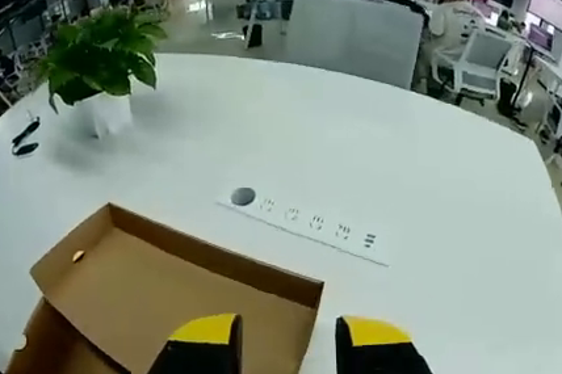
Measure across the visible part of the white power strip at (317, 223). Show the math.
Actual size ≈ 26.6 cm
Edges: (228, 191), (385, 247)
Size in pixels = √((385 − 228)² + (247 − 191)²) = 167 px
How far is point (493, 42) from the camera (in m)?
1.36
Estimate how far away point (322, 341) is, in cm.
29.2
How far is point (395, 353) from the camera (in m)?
0.07
